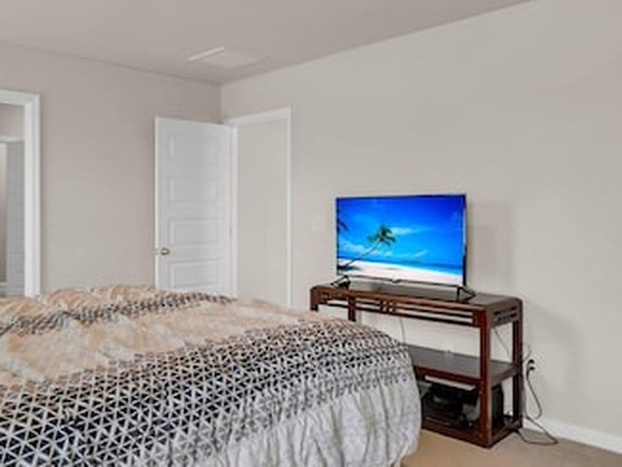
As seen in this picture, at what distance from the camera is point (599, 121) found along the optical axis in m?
3.29

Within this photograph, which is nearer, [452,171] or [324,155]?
[452,171]

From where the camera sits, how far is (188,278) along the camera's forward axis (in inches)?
203

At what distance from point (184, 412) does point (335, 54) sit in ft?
12.3

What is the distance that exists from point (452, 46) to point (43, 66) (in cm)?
309

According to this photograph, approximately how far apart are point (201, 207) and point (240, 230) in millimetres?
512

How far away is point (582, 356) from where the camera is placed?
341 centimetres

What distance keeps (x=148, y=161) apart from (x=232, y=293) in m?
1.57

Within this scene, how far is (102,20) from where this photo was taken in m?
3.52

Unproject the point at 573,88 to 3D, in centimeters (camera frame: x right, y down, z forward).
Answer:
(151, -85, 338)

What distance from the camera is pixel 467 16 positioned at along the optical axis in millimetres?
3719

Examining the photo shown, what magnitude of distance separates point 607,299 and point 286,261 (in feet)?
8.58

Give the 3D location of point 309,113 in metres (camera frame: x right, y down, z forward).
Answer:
(-0.03, -1.03, 4.74)

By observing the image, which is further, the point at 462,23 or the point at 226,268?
the point at 226,268

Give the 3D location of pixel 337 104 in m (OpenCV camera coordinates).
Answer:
(0.20, -1.06, 4.54)

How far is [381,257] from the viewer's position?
3983 millimetres

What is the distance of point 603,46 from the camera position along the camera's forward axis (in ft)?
10.7

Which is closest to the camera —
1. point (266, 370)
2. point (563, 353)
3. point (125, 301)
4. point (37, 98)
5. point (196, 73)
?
point (266, 370)

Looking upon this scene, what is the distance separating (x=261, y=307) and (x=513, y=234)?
200 centimetres

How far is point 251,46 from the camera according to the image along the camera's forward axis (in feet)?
13.9

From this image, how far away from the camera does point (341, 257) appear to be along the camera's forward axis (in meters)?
4.27

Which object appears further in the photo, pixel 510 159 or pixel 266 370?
pixel 510 159

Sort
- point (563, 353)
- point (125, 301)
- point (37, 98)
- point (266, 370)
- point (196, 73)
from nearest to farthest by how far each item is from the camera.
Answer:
point (266, 370) < point (125, 301) < point (563, 353) < point (37, 98) < point (196, 73)
